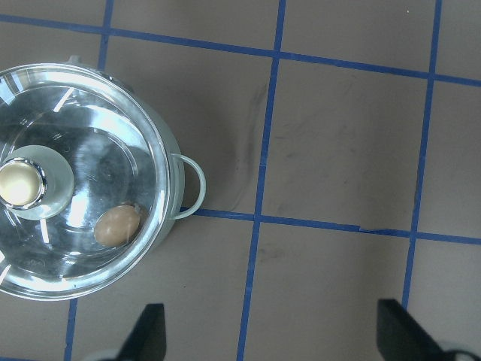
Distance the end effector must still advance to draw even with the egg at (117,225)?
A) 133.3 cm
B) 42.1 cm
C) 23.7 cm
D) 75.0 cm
C) 23.7 cm
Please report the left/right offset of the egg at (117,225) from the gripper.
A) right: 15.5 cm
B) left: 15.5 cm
B) left: 15.5 cm
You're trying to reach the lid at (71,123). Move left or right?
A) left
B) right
A) left
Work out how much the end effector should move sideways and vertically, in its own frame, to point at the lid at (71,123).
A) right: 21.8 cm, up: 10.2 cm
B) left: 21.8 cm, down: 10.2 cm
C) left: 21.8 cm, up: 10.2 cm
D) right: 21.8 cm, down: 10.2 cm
C) left: 21.8 cm, up: 10.2 cm
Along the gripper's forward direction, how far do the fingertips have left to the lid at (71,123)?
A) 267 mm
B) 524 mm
A) 267 mm
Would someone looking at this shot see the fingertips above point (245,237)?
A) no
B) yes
A) no
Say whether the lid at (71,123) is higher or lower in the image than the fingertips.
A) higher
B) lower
A) higher
